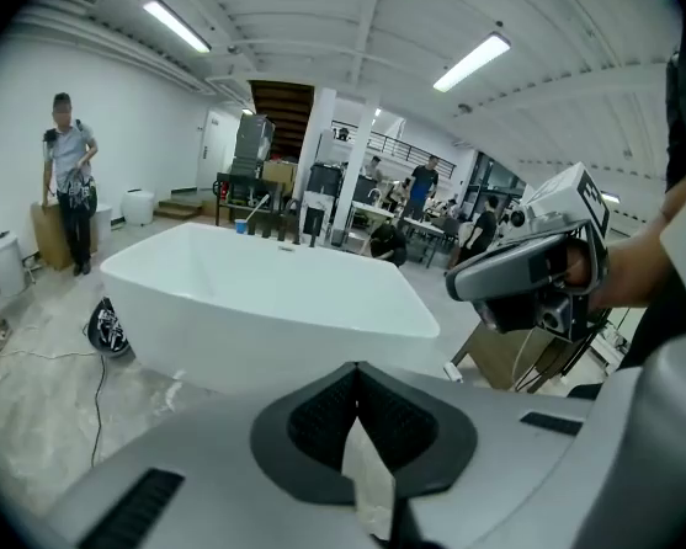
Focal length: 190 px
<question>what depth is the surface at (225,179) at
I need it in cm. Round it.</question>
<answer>249 centimetres</answer>
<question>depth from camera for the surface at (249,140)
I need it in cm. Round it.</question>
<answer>278 centimetres</answer>
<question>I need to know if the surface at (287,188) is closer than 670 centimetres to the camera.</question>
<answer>Yes</answer>
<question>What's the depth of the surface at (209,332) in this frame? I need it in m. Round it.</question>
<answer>0.58 metres</answer>
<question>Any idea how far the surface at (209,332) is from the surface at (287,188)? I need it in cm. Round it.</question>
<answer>305 centimetres</answer>
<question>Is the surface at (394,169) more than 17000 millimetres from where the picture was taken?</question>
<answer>No</answer>
